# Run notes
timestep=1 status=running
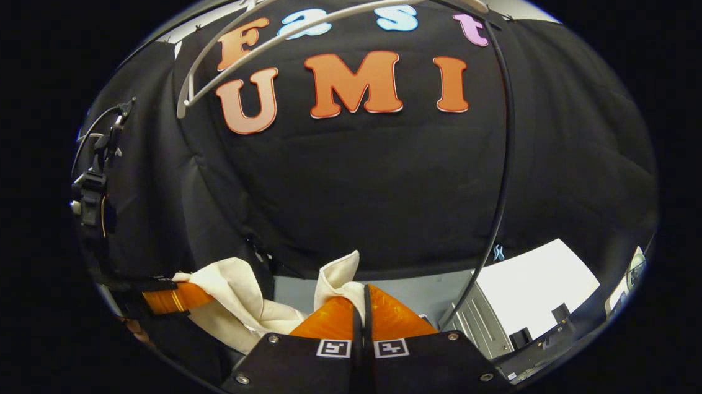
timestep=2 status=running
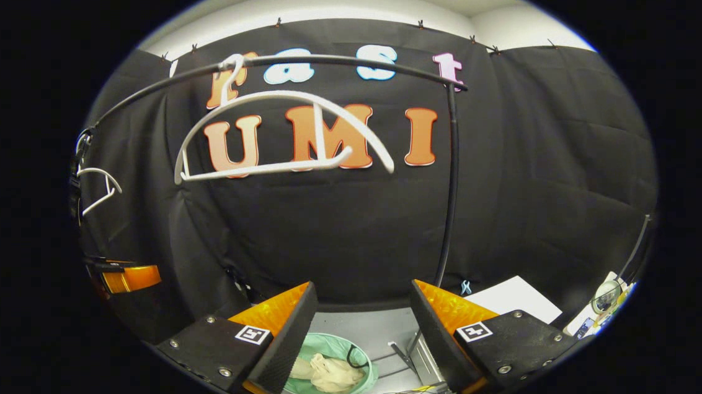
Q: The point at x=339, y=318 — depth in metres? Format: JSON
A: {"value_m": 1.164}
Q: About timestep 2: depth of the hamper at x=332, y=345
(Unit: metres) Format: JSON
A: {"value_m": 0.552}
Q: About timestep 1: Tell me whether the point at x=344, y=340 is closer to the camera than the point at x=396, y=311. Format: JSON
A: {"value": true}
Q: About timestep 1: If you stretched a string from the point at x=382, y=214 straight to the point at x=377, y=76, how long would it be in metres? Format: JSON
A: {"value_m": 0.743}
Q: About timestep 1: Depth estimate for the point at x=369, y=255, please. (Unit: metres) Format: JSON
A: {"value_m": 1.157}
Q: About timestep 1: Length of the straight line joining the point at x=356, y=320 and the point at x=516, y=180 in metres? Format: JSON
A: {"value_m": 1.269}
